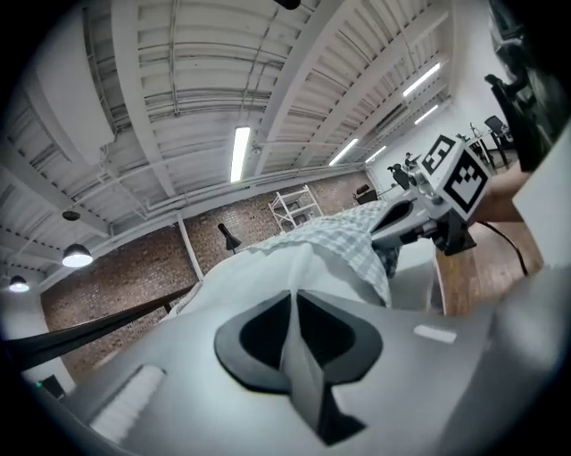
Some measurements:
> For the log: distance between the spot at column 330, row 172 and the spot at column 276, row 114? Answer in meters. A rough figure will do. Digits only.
3.7
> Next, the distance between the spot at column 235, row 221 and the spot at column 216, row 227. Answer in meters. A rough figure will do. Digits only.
0.5
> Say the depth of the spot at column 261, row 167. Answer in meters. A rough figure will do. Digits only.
2.9
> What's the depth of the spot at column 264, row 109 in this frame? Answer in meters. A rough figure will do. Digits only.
1.9
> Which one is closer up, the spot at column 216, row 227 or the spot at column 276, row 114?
spot at column 276, row 114
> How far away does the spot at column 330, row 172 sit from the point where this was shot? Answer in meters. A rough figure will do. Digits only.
4.9
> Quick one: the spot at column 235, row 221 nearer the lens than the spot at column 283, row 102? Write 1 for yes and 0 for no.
0
